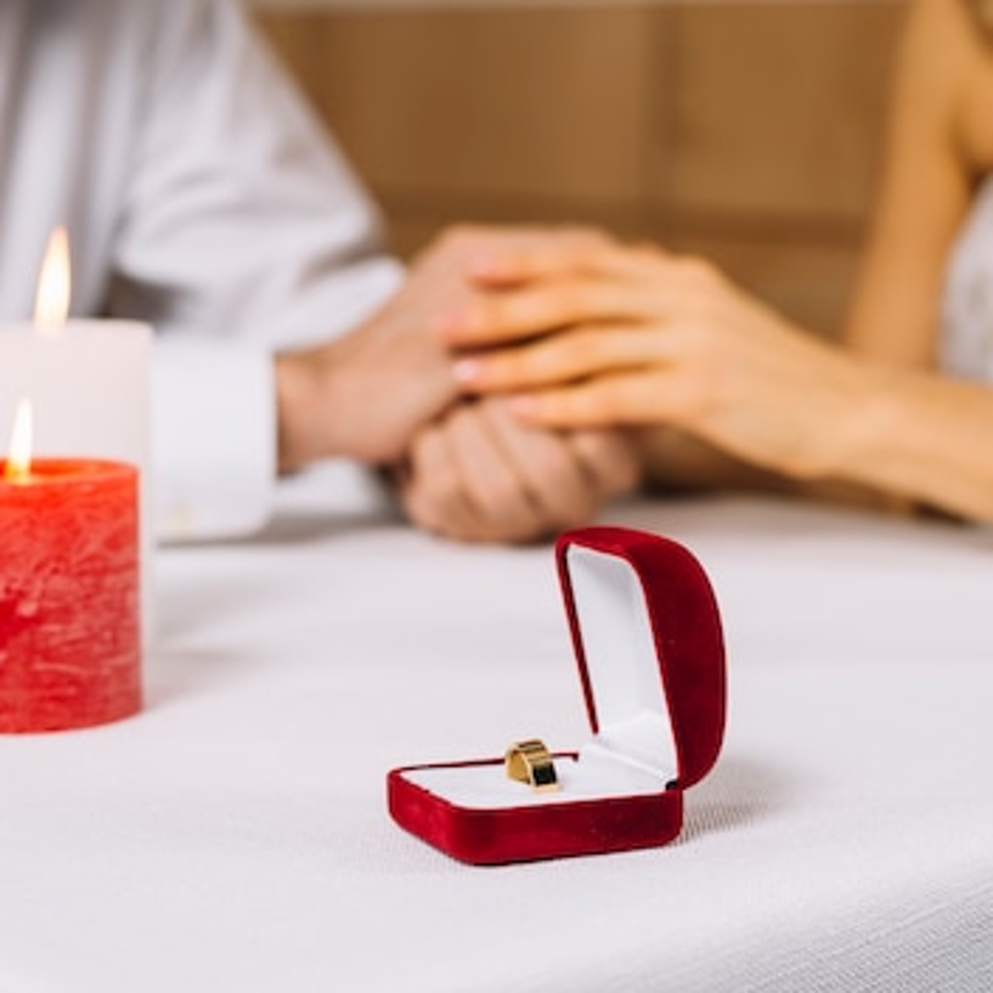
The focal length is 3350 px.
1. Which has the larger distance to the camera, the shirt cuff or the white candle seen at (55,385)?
The shirt cuff is the more distant one.
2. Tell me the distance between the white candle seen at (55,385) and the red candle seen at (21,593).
I'd say 10.9 centimetres.
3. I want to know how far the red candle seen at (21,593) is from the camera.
93.9 centimetres.
